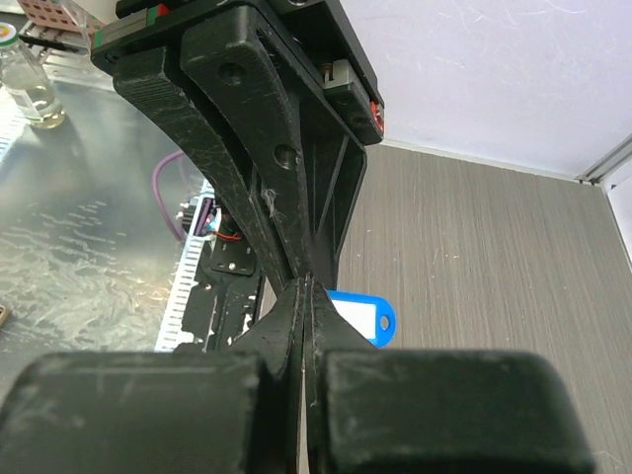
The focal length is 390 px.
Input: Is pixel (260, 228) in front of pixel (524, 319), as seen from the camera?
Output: yes
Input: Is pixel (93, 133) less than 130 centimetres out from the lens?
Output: yes
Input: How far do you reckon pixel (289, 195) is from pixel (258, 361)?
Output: about 10.0 centimetres
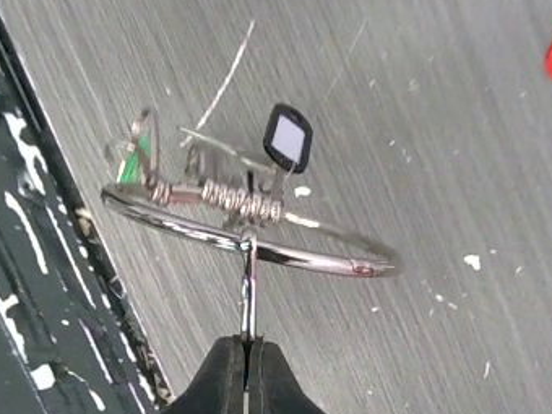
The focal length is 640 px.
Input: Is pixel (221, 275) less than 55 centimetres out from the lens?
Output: yes
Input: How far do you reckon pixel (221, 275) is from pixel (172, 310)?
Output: about 3.5 centimetres
